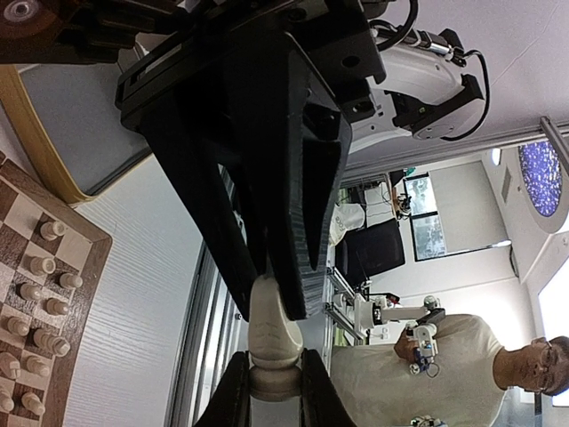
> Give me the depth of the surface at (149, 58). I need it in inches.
Estimated at 3.9 in.
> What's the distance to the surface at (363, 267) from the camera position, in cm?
The depth is 223.6 cm.
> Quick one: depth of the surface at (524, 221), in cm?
It's 327.1 cm away.
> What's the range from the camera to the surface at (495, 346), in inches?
Roughly 28.1 in from the viewpoint.
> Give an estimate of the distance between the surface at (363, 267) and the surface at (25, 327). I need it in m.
About 2.267 m apart.
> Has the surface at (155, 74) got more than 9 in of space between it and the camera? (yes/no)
No
